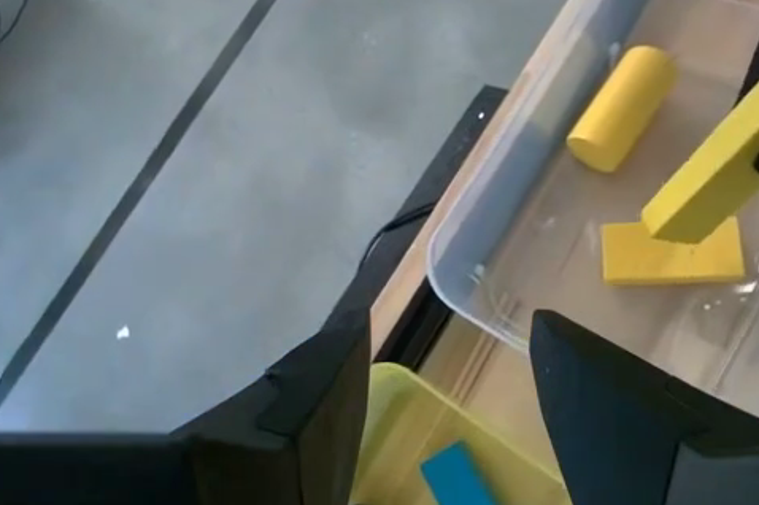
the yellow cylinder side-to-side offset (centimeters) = right by 9.3
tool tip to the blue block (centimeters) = 16.4
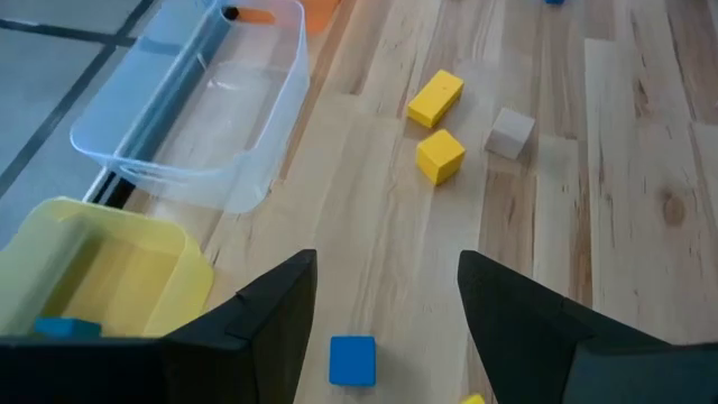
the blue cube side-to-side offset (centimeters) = left by 1.5
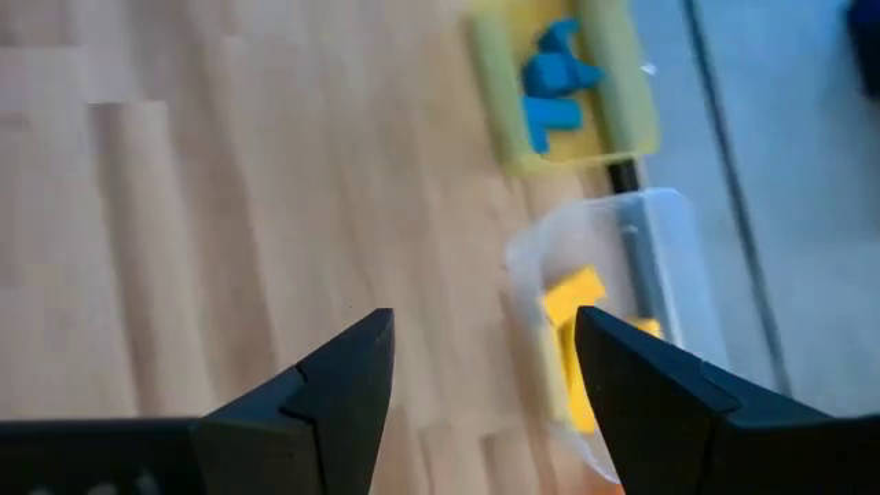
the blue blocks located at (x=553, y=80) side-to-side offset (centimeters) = right by 8.1
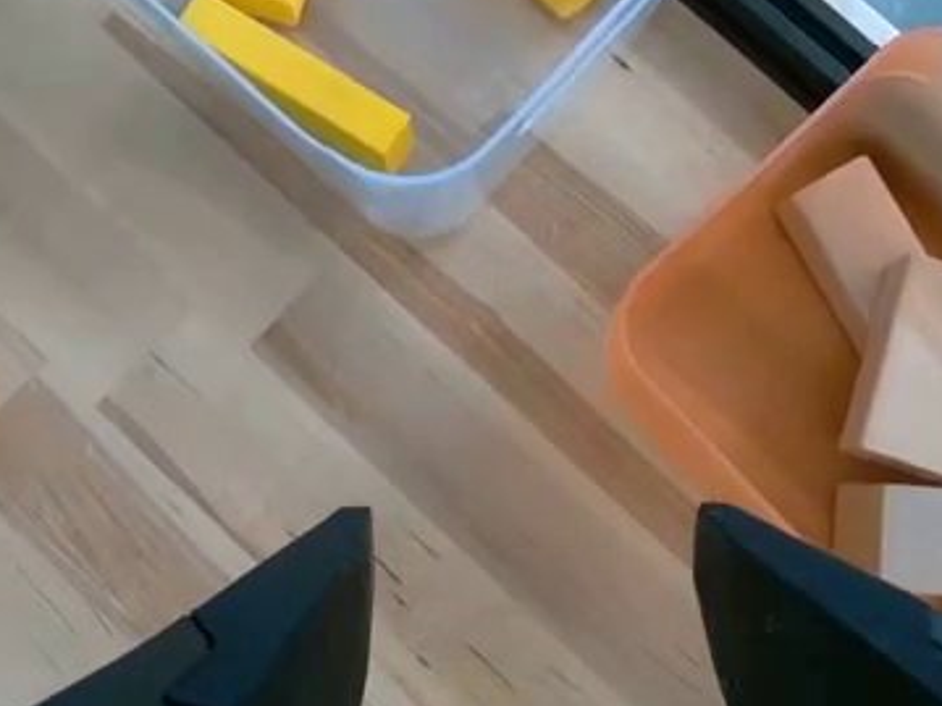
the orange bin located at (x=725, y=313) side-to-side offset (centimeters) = right by 7.4
